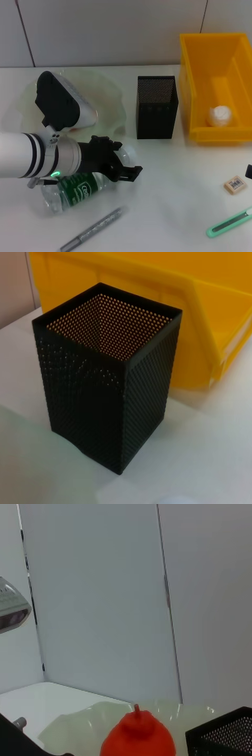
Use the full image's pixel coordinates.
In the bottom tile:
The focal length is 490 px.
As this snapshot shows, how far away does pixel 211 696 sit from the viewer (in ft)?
2.293

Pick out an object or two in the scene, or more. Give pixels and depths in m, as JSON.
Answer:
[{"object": "orange", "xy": [140, 752], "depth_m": 0.524}]

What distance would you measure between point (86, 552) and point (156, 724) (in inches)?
15.06

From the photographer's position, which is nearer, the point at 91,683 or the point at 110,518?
the point at 110,518

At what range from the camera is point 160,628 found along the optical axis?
0.743 meters

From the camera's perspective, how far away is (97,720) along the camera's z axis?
0.625 meters

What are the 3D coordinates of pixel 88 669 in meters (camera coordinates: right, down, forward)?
(-0.069, 0.074, 0.917)

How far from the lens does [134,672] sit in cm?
81.5

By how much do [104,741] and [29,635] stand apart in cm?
50.8

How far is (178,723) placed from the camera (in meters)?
0.634

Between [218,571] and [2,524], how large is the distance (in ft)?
1.653

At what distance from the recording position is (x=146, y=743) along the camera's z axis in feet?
1.741

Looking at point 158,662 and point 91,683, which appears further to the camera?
point 91,683

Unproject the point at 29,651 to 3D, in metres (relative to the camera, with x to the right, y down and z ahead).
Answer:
(-0.201, 0.045, 1.023)

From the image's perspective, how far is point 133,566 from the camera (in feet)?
2.479

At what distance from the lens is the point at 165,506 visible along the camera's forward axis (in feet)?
2.214

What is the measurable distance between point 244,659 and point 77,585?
0.356m

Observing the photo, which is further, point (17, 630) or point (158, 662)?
point (17, 630)
